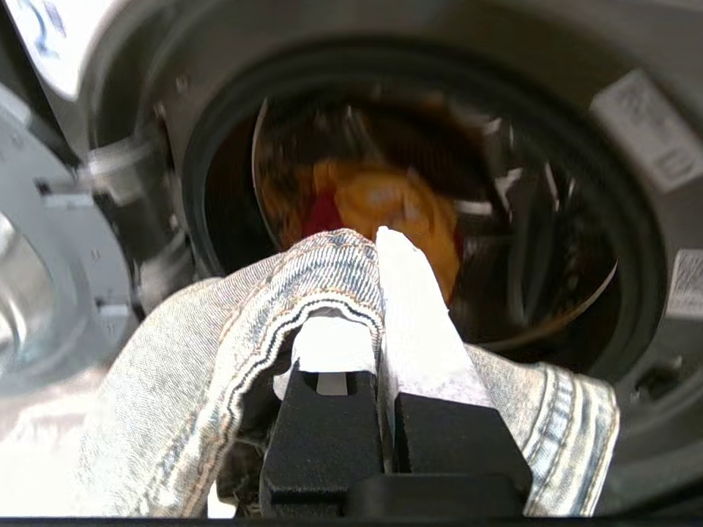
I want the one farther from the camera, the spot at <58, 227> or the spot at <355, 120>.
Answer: the spot at <355, 120>
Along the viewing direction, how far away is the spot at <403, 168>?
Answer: The depth is 83.1 cm.
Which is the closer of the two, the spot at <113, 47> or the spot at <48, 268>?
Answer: The nearer one is the spot at <113, 47>.
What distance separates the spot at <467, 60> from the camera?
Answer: 28.6 cm from the camera.
